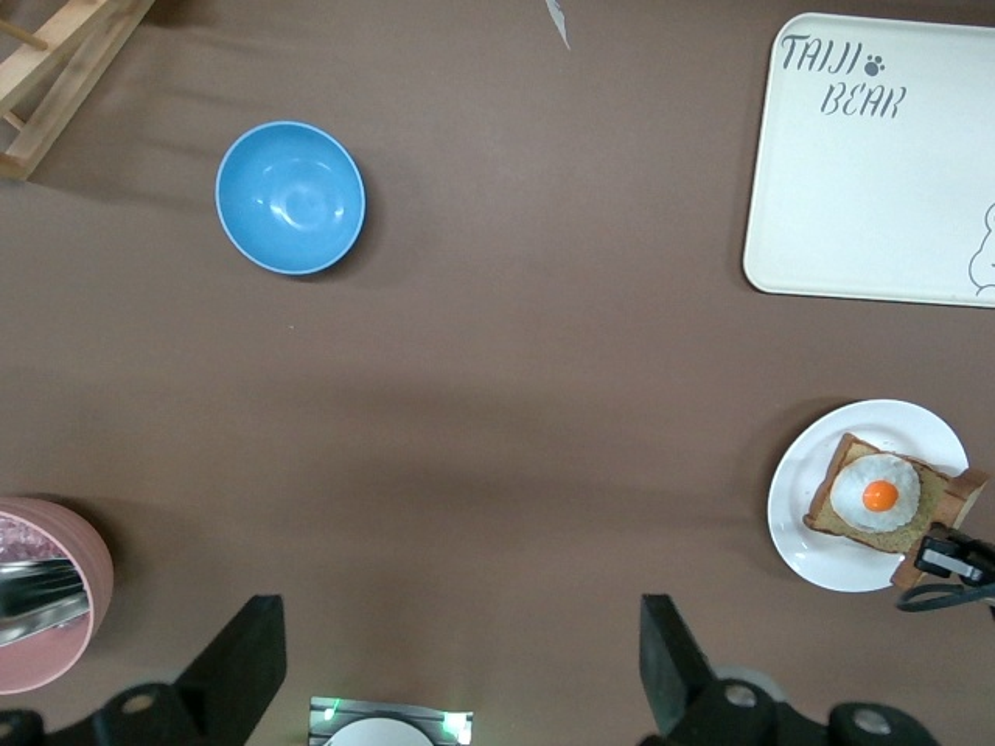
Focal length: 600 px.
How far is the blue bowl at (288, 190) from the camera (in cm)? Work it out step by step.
Real size ≈ 13.6 cm
Opposite edges: (238, 249), (341, 146)
Size in the image = sqrt((341 - 238)^2 + (249 - 146)^2) = 146 px
Depth = focal length * real size / size in the image = 600 * 13.6 / 146 = 55.9 cm
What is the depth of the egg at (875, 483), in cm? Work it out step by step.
Real size ≈ 8.1 cm
Opposite edges: (875, 454), (875, 532)
Size in the image = 532 - 454 = 78 px
Depth = focal length * real size / size in the image = 600 * 8.1 / 78 = 62.3 cm
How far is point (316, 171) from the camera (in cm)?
57.3
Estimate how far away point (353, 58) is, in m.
0.568
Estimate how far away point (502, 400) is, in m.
0.643
